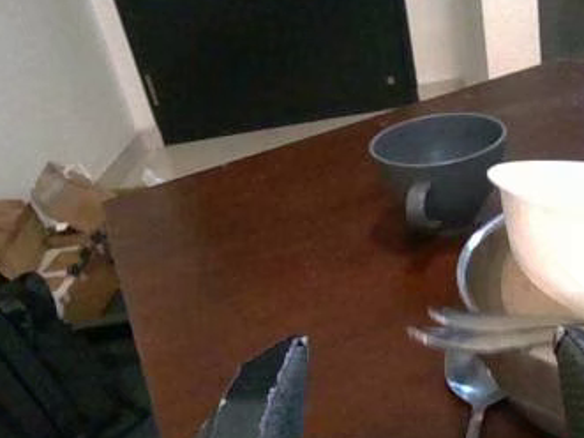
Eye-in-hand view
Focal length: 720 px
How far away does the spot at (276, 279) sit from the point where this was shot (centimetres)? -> The depth is 49.5 cm.
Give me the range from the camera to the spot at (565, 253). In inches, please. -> I'd estimate 10.1 in.
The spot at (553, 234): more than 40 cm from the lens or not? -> no
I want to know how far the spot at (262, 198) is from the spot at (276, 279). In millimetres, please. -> Looks like 141 mm.
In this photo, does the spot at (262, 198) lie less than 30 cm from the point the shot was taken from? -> no
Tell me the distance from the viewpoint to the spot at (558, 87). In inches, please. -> Depth: 28.0 in.
